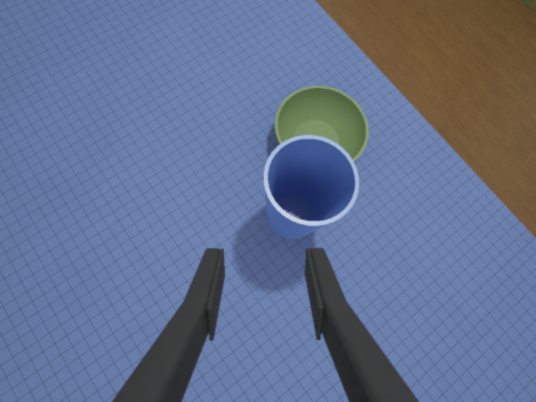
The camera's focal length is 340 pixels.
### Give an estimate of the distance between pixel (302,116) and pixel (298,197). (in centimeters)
10

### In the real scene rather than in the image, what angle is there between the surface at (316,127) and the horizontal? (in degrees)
0

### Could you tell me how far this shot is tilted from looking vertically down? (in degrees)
18

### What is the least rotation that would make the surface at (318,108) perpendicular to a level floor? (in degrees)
42

